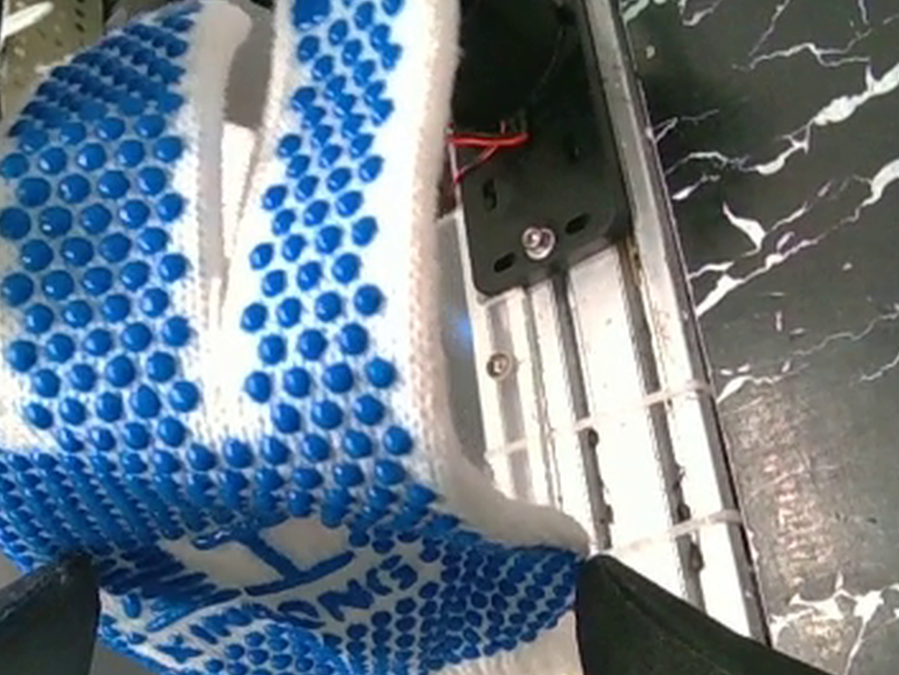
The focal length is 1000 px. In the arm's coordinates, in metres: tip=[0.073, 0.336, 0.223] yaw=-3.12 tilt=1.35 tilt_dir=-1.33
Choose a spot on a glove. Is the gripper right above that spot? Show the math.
Glove: pixel (156, 406)
Where the gripper would land: (336, 575)
Error right in the picture: about 0.024 m (as if seen from straight overhead; perspective puts the point's pixel left of the landing spot)
Error up in the picture: about 0.003 m
Picture right, in the arm's axes = (cos(yaw), sin(yaw)) = (cos(-3.12), sin(-3.12)) = (-1.000, -0.022)
Picture up, in the arm's axes = (-sin(yaw), cos(yaw)) = (0.022, -1.000)
Move = error right * picture right + error up * picture up = 0.024 * (-1.000, -0.022) + 0.003 * (0.022, -1.000) = (-0.024, -0.004) m
New position = tip + move = (0.073, 0.336) + (-0.024, -0.004) = (0.049, 0.332) m
Length of the move = sqrt((-0.024)^2 + (-0.004)^2) = 0.024 m
Lined up (within 0.02 m)? 0.024 >= 0.02, so no
